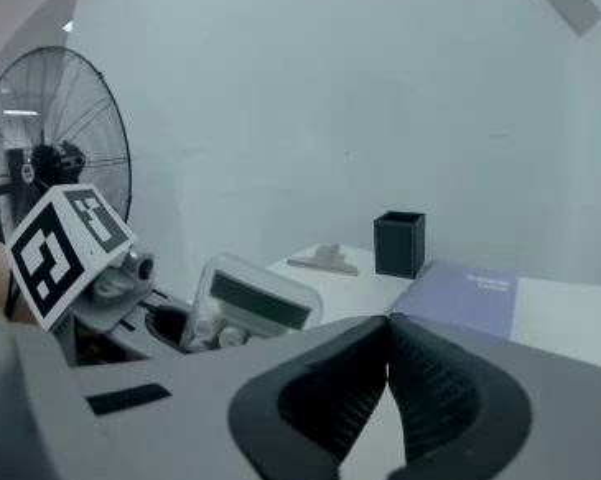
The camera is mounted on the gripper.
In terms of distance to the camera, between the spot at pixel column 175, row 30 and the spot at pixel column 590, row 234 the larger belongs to the spot at pixel column 175, row 30.
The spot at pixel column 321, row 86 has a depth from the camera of 29.1 inches.
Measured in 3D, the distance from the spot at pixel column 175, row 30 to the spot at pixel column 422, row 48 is 40.0 inches.
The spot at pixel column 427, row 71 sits 24.0 inches from the camera.
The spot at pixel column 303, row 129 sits 31.7 inches from the camera.
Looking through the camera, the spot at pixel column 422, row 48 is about 23.1 inches away.
